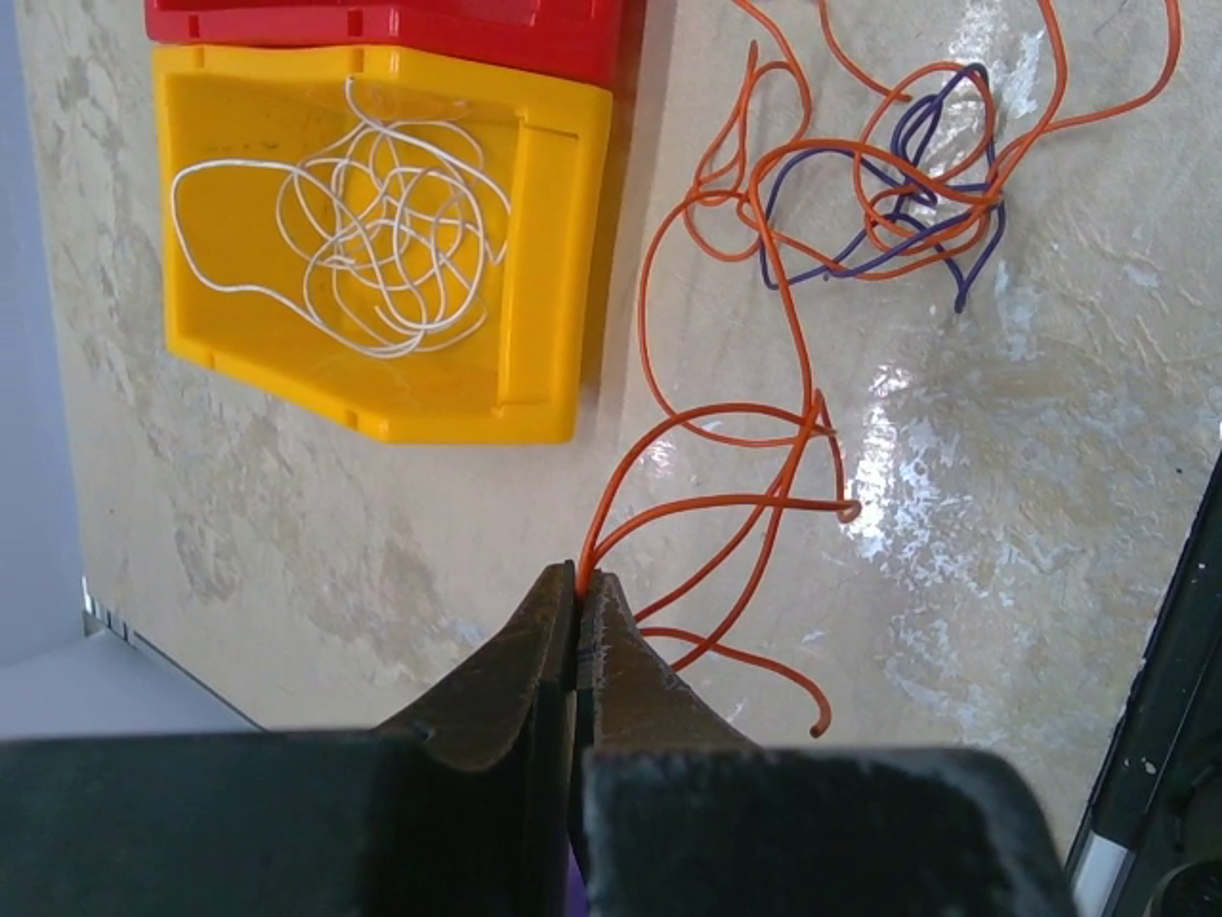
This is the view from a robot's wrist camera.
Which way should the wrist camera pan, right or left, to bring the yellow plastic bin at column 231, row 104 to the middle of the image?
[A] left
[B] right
A
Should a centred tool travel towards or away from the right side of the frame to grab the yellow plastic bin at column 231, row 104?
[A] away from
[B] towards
A
